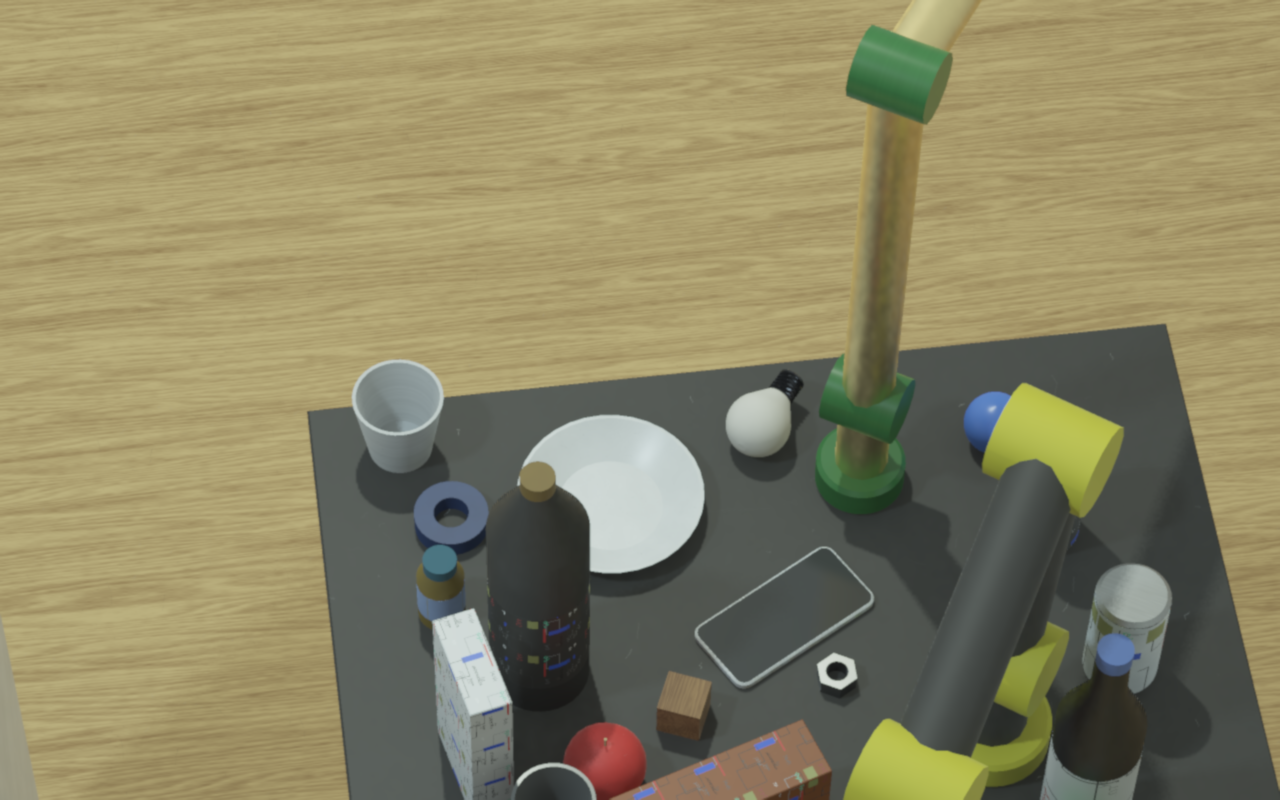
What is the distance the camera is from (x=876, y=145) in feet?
11.65

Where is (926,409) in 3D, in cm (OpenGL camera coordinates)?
(26.3, -0.9, -404.0)

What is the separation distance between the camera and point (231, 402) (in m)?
4.97

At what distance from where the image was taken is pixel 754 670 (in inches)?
152.47

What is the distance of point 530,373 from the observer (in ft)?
16.40

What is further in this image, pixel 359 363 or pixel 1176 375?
pixel 359 363

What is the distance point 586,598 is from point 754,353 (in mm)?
1297

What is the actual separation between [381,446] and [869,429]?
17.39 inches

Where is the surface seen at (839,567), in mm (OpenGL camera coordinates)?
(178, -150, -3934)

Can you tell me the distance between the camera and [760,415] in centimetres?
396.4

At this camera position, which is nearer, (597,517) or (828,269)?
(597,517)

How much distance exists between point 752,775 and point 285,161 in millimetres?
1650

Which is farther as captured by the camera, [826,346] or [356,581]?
[826,346]

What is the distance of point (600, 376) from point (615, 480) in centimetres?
101.4

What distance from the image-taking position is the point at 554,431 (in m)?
3.99

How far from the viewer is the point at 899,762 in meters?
3.40

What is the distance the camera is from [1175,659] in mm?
3894
